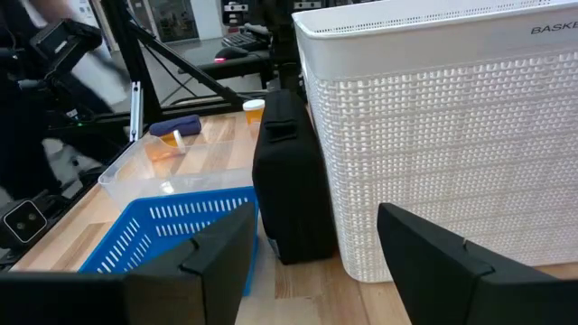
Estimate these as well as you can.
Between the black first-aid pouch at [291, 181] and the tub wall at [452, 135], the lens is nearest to the tub wall.
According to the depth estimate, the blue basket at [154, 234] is 35.1 cm from the camera.
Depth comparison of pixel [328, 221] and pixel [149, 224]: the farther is pixel [149, 224].
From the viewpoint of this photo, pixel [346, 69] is 15.7 cm away.
